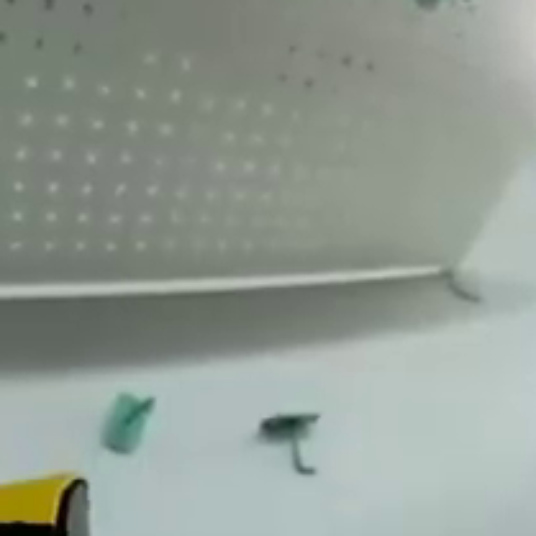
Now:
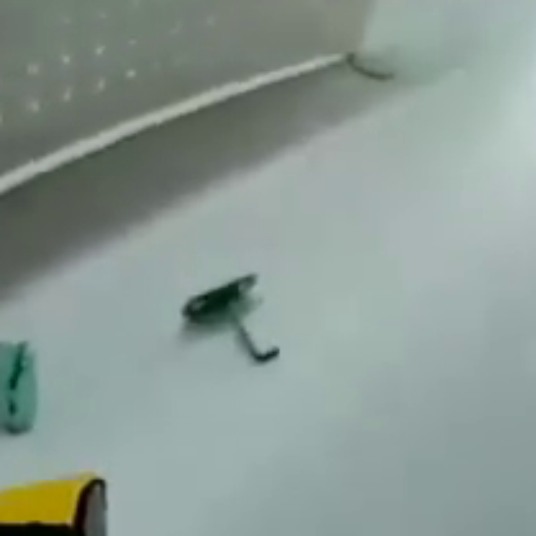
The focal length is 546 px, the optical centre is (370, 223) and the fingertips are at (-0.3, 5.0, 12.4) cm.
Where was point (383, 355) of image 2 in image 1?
[393, 500]
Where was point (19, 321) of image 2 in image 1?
[141, 384]
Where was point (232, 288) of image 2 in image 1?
[300, 418]
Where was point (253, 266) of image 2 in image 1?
[321, 408]
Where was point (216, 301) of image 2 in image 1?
[286, 423]
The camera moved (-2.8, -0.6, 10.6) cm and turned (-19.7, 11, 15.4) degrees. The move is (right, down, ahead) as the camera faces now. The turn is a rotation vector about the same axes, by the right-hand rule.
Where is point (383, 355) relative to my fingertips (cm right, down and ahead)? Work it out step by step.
Match in image 1: (393, 500)
Lens distortion: too large to triangulate
Depth by eye ≈ 28.7 cm
Right of the camera = (x − centre x) × depth / focal length = (383 − 370) × 28.7 / 546 = 0.7 cm
Down from the camera = (y − centre y) × depth / focal length = (355 − 223) × 28.7 / 546 = 6.9 cm
Offset = (right, down, depth) − fingertips = (0.7, 6.9, 28.7) − (-0.3, 5.0, 12.4) = (1.0, 1.9, 16.3) cm
Is that point where the fingertips would close? no
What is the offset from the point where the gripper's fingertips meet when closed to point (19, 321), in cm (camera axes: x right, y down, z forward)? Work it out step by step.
Match in image 1: (141, 384)
Lens distortion: too large to triangulate
Depth by eye ≈ 23.3 cm
Right of the camera ≈ -17.9 cm
Down from the camera ≈ 5.0 cm
Offset = (right, down, depth) − fingertips = (-17.9, 5.0, 23.3) − (-0.3, 5.0, 12.4) = (-17.6, 0.0, 10.9) cm
Is that point where the fingertips would close? no
